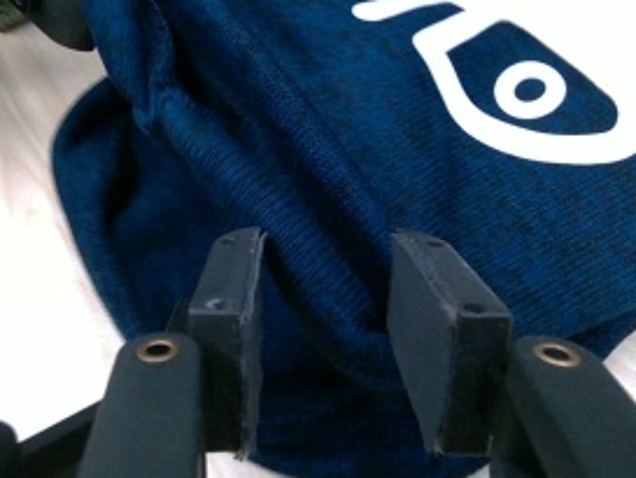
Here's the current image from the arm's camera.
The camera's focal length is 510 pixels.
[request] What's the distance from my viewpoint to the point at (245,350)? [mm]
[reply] 73 millimetres
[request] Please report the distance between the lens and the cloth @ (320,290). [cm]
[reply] 10.4 centimetres
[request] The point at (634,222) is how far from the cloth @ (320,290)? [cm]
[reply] 10.1 centimetres
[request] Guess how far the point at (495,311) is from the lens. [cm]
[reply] 7.4 centimetres
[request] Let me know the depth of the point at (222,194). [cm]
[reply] 11.5 centimetres
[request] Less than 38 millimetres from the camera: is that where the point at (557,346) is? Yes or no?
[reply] no
